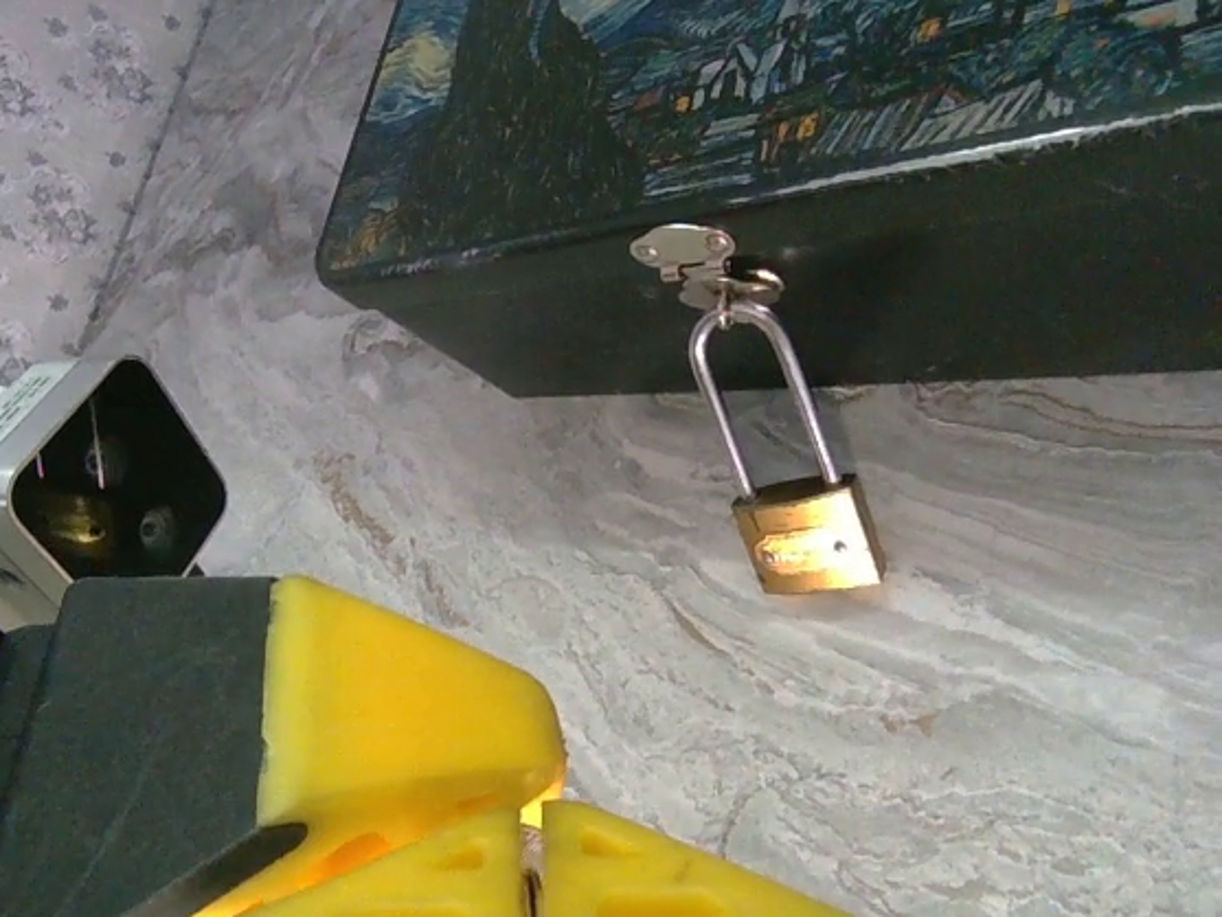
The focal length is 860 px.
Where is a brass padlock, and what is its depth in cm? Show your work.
Location: (806, 527)
Edges: (730, 300), (826, 589)
Span in pixels = sqrt((826 - 730)^2 + (589 - 300)^2) = 305 px
Real span: about 7.2 cm
Distance = focal length * real span / span in pixels = 860 * 7.2 / 305 = 20.3 cm
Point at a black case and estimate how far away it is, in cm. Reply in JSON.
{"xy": [975, 187], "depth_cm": 13.7}
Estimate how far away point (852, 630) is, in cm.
20.8
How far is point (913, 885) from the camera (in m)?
0.183
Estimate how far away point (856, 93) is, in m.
0.149
